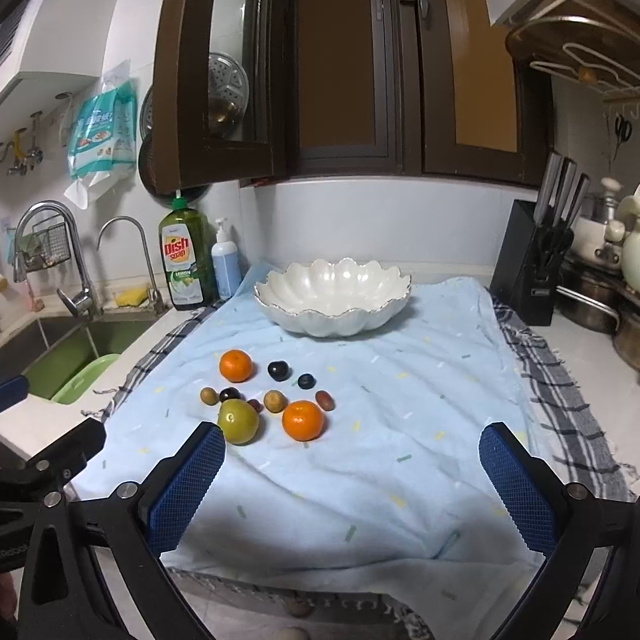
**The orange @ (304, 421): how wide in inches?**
Roughly 1.7 inches

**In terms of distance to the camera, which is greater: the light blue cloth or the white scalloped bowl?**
The white scalloped bowl

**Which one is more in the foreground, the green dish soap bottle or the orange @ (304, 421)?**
The orange

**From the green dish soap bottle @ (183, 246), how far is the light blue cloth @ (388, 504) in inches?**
Roughly 23.5 inches

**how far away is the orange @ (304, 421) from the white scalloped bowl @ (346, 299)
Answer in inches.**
Roughly 14.3 inches

